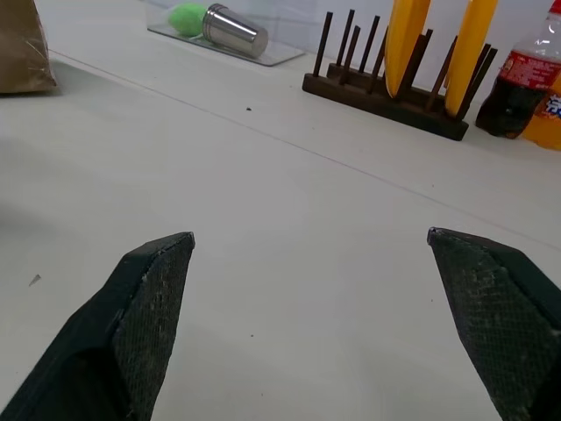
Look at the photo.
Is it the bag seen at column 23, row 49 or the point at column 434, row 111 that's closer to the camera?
The bag seen at column 23, row 49.

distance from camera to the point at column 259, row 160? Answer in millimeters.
276 millimeters.

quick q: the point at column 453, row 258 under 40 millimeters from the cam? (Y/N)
N.

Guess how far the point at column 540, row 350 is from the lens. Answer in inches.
2.4 inches.

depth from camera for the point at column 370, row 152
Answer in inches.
13.1 inches.

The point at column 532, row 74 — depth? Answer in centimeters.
40.2 centimeters.

